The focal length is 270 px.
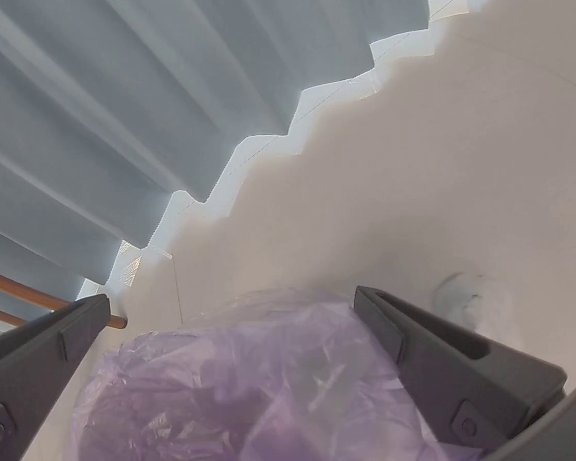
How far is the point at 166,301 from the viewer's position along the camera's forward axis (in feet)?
1.715

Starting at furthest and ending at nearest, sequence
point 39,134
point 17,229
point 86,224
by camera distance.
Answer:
point 86,224, point 17,229, point 39,134

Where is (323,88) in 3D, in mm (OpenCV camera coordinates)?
(90, -314, 550)

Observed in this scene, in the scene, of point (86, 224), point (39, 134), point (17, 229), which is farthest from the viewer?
point (86, 224)

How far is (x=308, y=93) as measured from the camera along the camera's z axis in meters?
0.559

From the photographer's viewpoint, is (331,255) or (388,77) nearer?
(331,255)

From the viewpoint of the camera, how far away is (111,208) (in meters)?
0.480

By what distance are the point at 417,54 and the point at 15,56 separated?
79.5 cm

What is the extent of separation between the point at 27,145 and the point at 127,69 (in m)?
0.236

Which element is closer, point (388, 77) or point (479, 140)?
point (479, 140)

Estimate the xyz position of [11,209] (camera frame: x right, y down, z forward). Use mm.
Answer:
(-577, -10, 378)

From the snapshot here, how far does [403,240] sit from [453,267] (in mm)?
76

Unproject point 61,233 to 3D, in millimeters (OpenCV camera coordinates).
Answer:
(-517, 33, 486)

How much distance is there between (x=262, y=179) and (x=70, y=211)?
46.3 cm

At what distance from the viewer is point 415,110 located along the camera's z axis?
0.435 m

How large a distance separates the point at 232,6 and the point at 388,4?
32.6cm

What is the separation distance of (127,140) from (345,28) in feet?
1.452

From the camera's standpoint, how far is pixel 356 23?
40.1 cm

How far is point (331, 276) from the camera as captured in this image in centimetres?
39.8

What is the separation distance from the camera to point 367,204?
1.367ft

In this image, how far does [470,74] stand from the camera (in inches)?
15.77

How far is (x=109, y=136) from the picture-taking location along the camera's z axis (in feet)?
1.377

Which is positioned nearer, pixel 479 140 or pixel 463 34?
pixel 479 140
